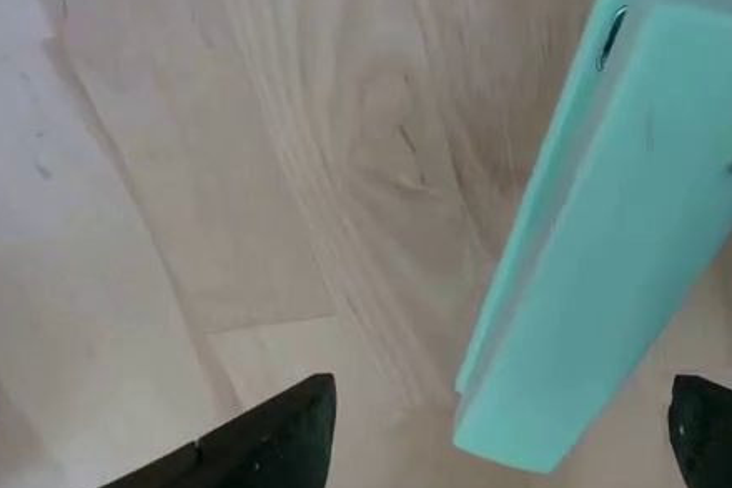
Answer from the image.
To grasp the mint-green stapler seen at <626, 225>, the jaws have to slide right.
